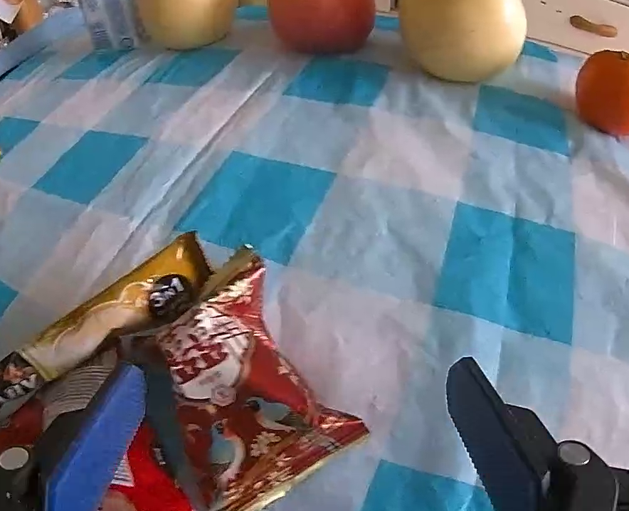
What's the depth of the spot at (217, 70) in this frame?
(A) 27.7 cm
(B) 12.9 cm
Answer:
(A) 27.7 cm
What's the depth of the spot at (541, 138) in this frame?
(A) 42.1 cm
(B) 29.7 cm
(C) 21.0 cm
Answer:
(C) 21.0 cm
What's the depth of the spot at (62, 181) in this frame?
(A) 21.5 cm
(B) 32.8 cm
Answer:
(A) 21.5 cm
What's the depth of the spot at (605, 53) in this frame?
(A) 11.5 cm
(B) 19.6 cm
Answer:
(B) 19.6 cm
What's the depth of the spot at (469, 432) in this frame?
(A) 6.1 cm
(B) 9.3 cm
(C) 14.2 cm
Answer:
(B) 9.3 cm
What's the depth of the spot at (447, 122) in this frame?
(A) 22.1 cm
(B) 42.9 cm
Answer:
(A) 22.1 cm
